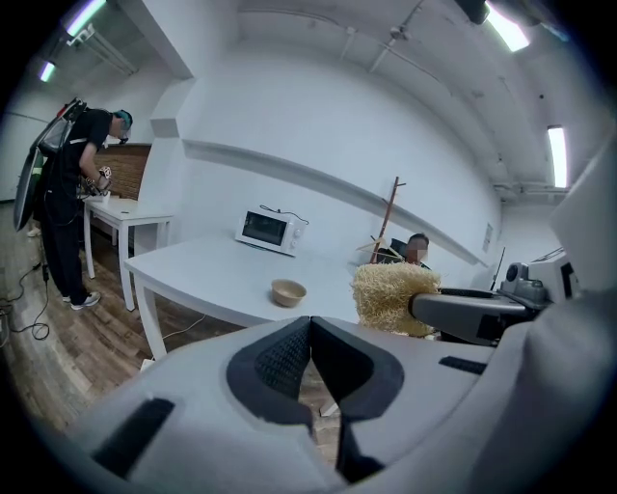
Input: does the point at <202, 326> sit closer to the lens than the point at <308, 213> does
Output: yes
Input: If I'm looking through this camera, how far away is the point at <310, 248>?
Output: 1.473 m
Input: What distance is the point at <412, 251> from the camera at?
Output: 1.182 m
Input: From where the camera is, is the point at <257, 260> the more distant one compared to the point at <211, 133>?
Output: no
